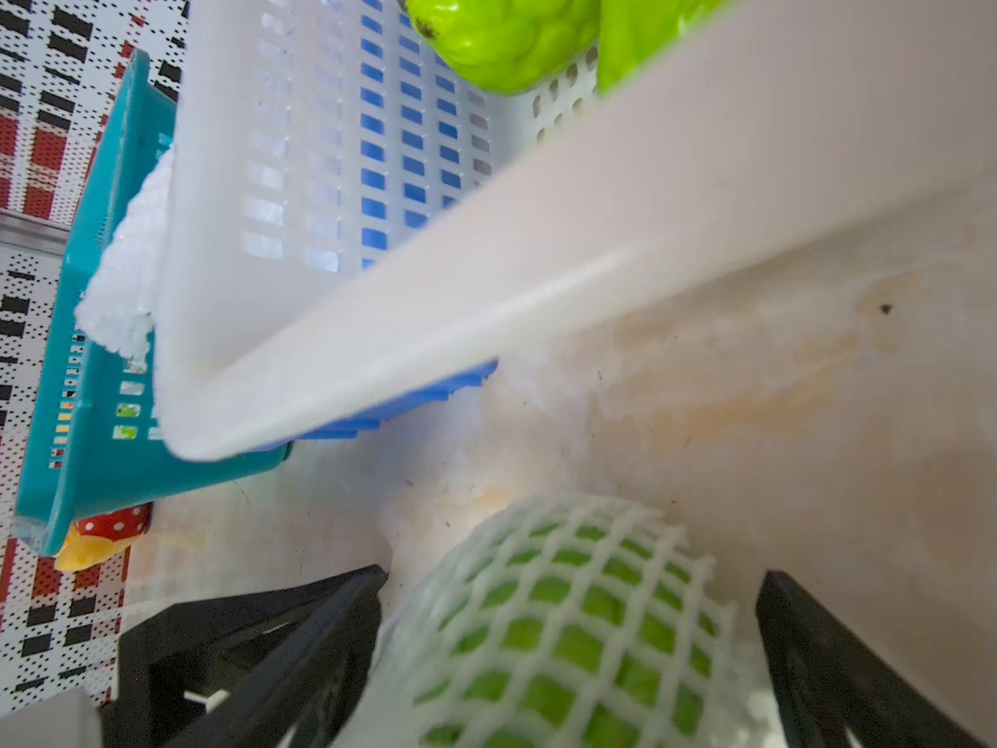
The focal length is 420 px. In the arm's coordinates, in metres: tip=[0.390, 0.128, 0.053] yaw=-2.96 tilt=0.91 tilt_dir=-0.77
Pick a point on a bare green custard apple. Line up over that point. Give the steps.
Bare green custard apple: at (509, 42)
Spot straight below the gripper: (646, 571)
Gap right in the picture ≈ -0.012 m
Gap up in the picture ≈ 0.146 m
Picture right, in the arm's axes = (cos(yaw), sin(yaw)) = (cos(-2.96), sin(-2.96)) = (-0.984, -0.181)
Picture up, in the arm's axes = (-sin(yaw), cos(yaw)) = (0.181, -0.984)
Move = gap right × picture right + gap up × picture up = -0.012 × (-0.984, -0.181) + 0.146 × (0.181, -0.984) = (0.038, -0.141) m
Target = tip + move = (0.390, 0.128) + (0.038, -0.141) = (0.428, -0.013) m
Distance to move = √(0.038² + (-0.141)²) = 0.146 m
Lined up before the move (within 0.02 m)? 0.146 ≥ 0.02, so no
